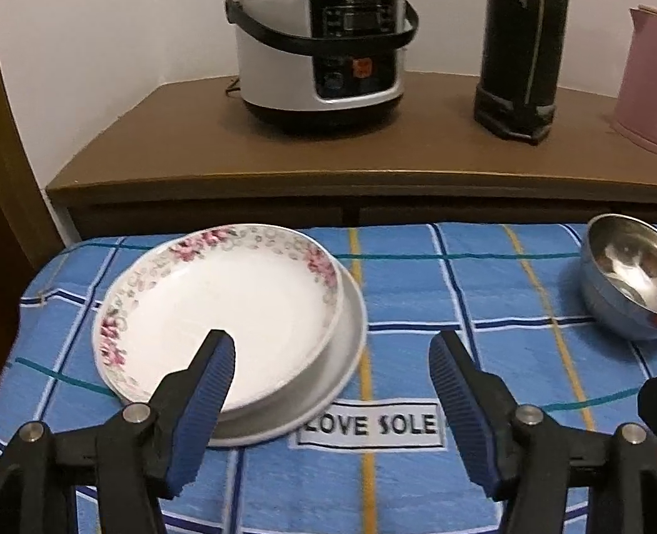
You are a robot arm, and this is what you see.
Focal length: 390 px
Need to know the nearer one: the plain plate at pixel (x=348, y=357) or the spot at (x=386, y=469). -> Of the plain plate at pixel (x=348, y=357) and the spot at (x=386, y=469), the camera is closer to the spot at (x=386, y=469).
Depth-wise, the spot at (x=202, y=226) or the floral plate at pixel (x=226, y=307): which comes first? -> For the spot at (x=202, y=226) versus the floral plate at pixel (x=226, y=307), closer to the camera is the floral plate at pixel (x=226, y=307).
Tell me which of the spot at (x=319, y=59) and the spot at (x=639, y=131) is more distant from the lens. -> Of the spot at (x=319, y=59) and the spot at (x=639, y=131), the one farther from the camera is the spot at (x=639, y=131).
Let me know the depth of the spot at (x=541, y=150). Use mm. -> The distance from the camera to the spot at (x=541, y=150) is 411 mm.
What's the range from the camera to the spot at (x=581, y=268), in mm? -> The range from the camera to the spot at (x=581, y=268) is 273 mm.
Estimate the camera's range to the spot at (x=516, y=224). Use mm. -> The depth of the spot at (x=516, y=224) is 382 mm.
